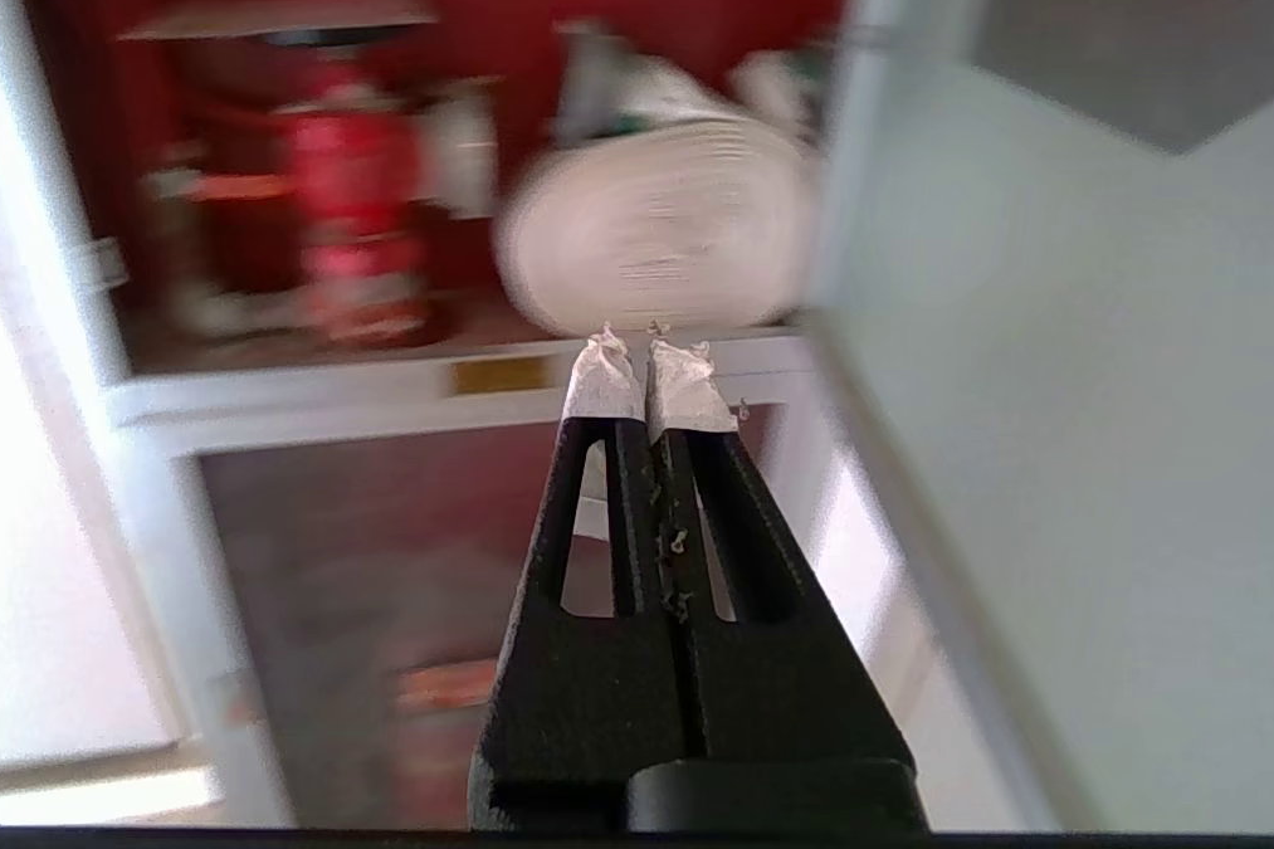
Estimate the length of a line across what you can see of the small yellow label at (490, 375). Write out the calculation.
Real size ~ 8.6 cm
Endpoints: (452, 378), (548, 372)
Apparent size = sqrt((548 - 452)**2 + (378 - 372)**2) = 96 px
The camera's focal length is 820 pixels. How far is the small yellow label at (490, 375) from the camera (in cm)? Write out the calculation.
Depth = focal length * real size / apparent size = 820 * 8.6 / 96 = 73.5 cm
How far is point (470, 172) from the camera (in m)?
0.670
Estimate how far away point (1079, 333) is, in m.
0.398
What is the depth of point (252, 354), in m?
0.719
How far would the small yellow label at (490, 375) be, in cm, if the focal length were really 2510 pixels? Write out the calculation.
Depth = focal length * real size / apparent size = 2510 * 8.6 / 96 = 224.9 cm
